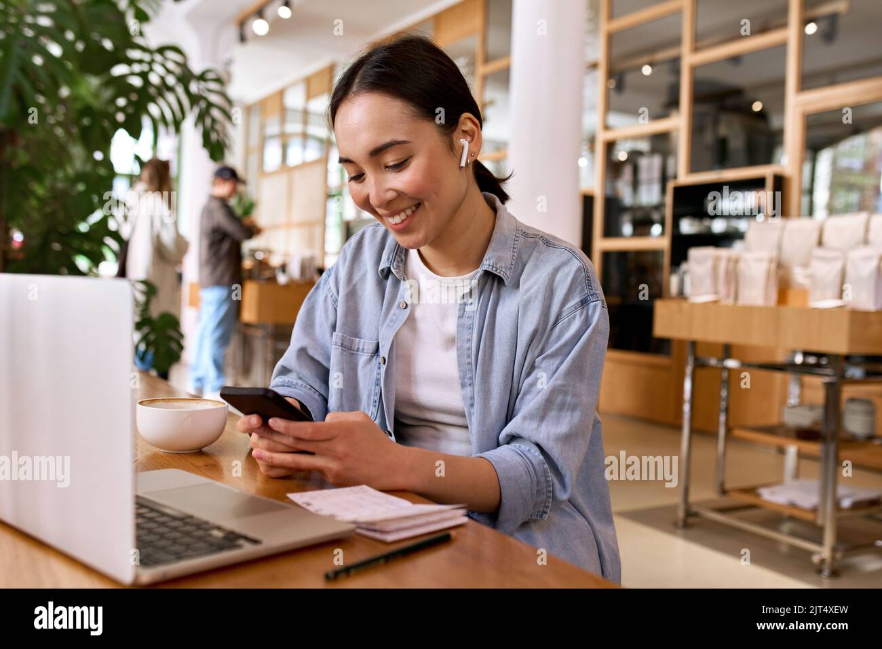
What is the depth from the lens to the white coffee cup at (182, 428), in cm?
109.9
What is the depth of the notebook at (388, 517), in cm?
81.4
